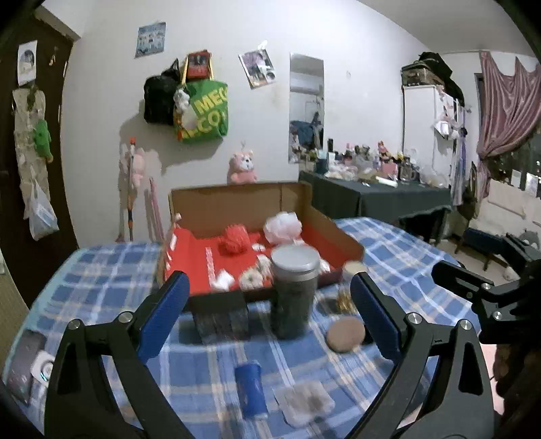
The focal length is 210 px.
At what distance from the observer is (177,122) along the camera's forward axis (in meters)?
1.03

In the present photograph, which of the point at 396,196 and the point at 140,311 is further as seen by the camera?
the point at 396,196

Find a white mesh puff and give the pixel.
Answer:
(282, 227)

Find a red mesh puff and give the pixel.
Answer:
[234, 239]

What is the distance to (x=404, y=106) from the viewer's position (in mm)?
1636

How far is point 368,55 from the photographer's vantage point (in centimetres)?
135.4

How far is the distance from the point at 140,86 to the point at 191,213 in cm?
115.9

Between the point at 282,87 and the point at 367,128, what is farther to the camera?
the point at 367,128

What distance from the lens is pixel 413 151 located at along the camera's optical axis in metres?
1.63

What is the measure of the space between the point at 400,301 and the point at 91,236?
1812 millimetres

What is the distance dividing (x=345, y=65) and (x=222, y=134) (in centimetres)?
121.7

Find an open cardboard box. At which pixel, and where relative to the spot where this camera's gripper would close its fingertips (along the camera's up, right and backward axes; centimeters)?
(237, 203), offset (6.6, -7.9, -39.2)

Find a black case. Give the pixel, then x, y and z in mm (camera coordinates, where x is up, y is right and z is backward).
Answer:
(221, 316), at (-118, -55, -221)

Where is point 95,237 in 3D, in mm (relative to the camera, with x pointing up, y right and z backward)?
(-168, -1318, -1181)

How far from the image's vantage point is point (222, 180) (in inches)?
54.35

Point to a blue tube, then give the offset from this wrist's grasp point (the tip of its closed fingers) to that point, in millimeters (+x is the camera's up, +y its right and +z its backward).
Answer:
[251,390], offset (-153, -18, -34)

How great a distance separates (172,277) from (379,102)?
2127mm

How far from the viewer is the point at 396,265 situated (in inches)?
16.13

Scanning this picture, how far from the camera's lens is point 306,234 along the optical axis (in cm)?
54.4

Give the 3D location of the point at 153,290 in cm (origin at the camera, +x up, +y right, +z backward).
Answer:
(-13.6, -20.9, -32.0)

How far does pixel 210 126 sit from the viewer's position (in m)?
1.10

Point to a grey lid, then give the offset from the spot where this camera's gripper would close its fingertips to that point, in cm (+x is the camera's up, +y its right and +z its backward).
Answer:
(295, 258), offset (-1.3, 3.0, -9.6)

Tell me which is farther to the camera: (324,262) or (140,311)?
(324,262)
